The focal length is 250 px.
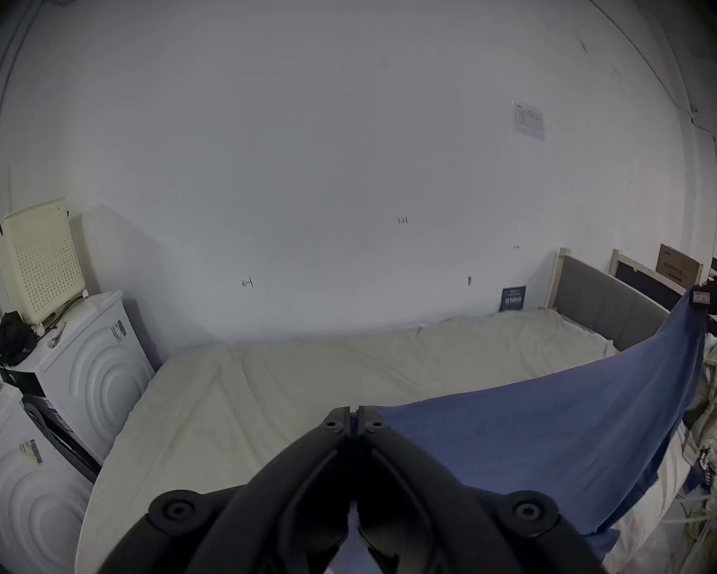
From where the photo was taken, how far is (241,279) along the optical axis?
3.073 ft

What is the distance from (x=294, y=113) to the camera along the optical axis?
28.78 inches

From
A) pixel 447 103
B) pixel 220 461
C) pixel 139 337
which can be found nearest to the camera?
pixel 220 461

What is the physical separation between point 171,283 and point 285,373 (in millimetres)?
654

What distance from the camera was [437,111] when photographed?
789 millimetres

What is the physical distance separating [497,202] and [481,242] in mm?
198

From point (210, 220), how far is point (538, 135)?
1516mm

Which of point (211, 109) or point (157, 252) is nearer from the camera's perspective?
point (211, 109)

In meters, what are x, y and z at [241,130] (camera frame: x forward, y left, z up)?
(0.720, 0.412, 0.572)

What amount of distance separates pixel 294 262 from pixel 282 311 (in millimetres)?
223

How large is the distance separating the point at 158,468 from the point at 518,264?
5.410ft

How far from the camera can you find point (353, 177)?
856 millimetres

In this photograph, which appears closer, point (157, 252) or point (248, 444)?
point (248, 444)

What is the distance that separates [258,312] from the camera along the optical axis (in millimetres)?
1000

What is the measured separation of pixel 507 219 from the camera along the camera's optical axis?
1.00 m

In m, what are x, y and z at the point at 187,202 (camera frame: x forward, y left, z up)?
(0.782, 0.658, 0.337)

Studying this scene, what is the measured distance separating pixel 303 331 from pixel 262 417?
47.7 centimetres

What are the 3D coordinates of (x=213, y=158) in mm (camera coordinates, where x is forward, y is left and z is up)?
(740, 528, 484)

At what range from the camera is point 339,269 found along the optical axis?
3.225 feet

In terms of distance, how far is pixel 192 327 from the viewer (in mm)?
977

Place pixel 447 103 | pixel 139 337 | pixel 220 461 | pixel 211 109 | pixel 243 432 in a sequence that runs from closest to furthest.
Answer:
1. pixel 220 461
2. pixel 243 432
3. pixel 211 109
4. pixel 447 103
5. pixel 139 337

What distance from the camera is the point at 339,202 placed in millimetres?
884

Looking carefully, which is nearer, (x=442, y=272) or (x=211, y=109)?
(x=211, y=109)
